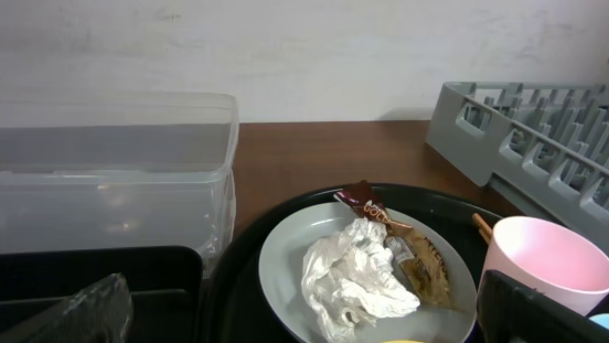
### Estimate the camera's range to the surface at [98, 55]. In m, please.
Approx. 0.528 m

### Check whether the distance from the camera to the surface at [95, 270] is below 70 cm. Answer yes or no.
Yes

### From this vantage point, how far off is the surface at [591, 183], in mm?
Approx. 359 mm

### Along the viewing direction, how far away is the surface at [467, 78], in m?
Approx. 0.691 m

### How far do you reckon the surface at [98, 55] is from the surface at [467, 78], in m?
Approx. 0.645 m

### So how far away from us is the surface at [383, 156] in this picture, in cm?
Approx. 56.5 cm

